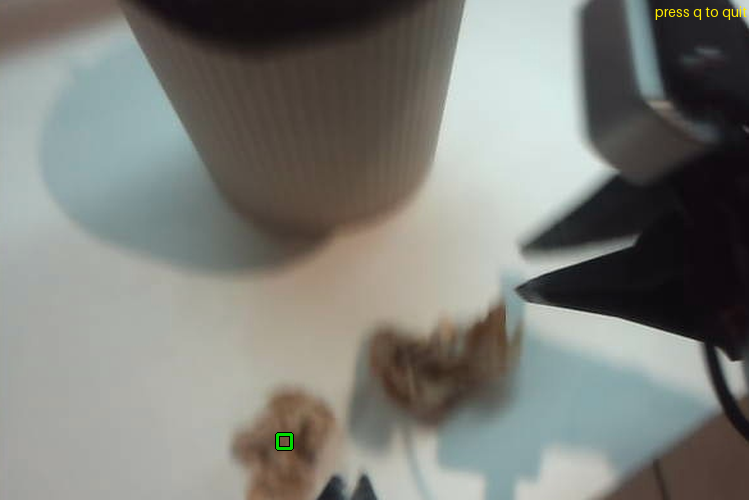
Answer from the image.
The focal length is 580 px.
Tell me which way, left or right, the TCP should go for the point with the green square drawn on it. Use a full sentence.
Compared with the jaws, the point with the green square drawn on it is off to the left.
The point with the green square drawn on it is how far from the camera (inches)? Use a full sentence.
In this image, the depth of the point with the green square drawn on it is roughly 13.2 inches.
